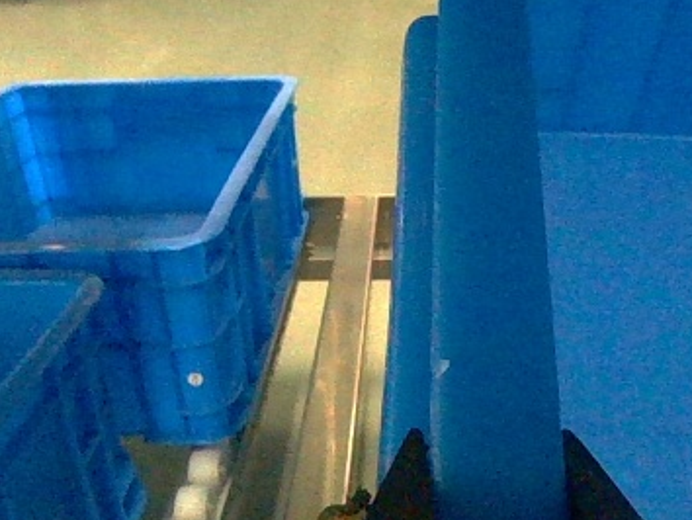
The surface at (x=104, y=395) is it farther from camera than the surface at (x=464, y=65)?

Yes

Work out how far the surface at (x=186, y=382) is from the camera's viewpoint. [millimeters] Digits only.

545

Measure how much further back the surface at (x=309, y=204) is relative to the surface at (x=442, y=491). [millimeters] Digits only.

838

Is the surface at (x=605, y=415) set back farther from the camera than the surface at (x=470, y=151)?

Yes

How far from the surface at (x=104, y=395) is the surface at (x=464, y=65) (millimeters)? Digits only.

399

